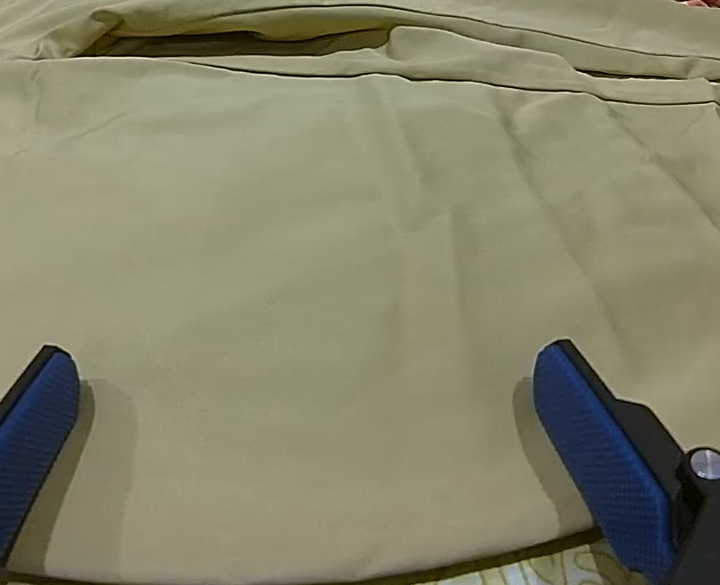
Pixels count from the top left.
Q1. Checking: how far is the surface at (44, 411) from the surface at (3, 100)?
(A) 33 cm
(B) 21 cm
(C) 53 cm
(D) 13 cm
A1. (B) 21 cm

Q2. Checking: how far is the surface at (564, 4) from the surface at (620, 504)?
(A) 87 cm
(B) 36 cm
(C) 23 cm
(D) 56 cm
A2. (B) 36 cm

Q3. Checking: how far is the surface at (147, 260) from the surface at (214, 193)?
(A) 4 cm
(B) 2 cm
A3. (A) 4 cm

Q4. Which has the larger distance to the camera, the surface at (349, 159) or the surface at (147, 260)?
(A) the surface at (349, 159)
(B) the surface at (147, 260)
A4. (A) the surface at (349, 159)

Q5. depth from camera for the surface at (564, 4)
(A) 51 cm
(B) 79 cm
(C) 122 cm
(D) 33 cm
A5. (D) 33 cm

